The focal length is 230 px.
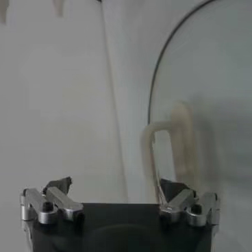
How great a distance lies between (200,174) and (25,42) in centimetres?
48.0

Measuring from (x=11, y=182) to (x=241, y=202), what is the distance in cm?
47.5

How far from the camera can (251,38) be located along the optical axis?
0.576 ft

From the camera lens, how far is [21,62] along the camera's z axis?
20.22 inches

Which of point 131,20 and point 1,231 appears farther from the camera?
point 1,231

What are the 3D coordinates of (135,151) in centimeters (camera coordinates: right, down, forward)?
(1.9, 5.1, 45.3)

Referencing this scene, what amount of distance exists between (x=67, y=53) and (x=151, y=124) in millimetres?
315

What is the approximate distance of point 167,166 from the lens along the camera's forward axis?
1.104 ft

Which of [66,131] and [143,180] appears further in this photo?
[66,131]

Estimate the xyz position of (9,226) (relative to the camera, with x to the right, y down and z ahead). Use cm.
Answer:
(-27.1, 23.4, 49.6)

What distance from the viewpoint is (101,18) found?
55.4 cm

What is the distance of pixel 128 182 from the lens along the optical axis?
537 mm

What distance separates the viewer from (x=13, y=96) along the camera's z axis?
1.665 ft

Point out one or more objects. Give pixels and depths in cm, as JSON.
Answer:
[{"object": "bar handle", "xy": [168, 148], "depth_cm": 32.3}, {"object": "cover", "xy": [244, 129], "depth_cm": 19.6}]

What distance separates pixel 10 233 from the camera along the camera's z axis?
496 millimetres

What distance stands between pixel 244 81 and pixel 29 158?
0.470 m

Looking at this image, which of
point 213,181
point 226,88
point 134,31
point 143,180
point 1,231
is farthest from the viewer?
point 1,231

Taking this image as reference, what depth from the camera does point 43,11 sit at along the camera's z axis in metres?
0.522
